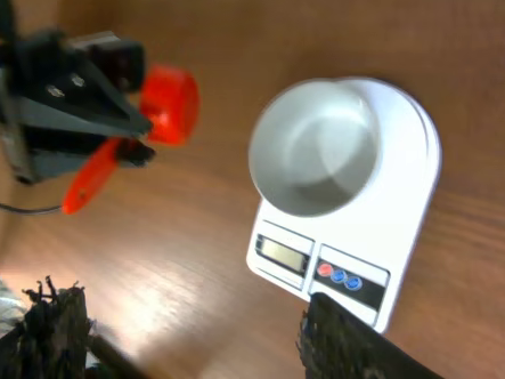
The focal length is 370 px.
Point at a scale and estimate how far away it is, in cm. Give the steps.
Position in the image: (335, 252)
Edges: (298, 295), (372, 78)
Apparent size = √((372 - 298)² + (295 - 78)²) = 229 px
Physical size ≈ 22.3 cm
Depth = focal length × physical size / apparent size = 370 × 22.3 / 229 = 36.0 cm
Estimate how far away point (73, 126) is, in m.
0.224
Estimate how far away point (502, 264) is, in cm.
28.7
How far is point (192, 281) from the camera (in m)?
0.494
